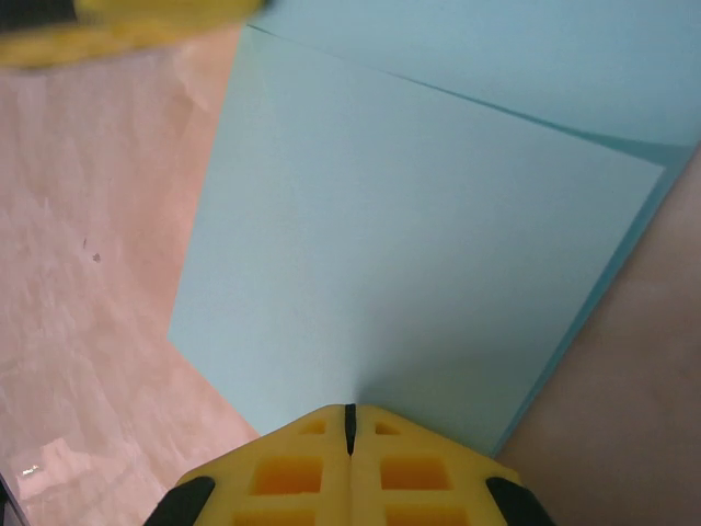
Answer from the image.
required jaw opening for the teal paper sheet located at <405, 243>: 62 millimetres.
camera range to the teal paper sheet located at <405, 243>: 84 millimetres.
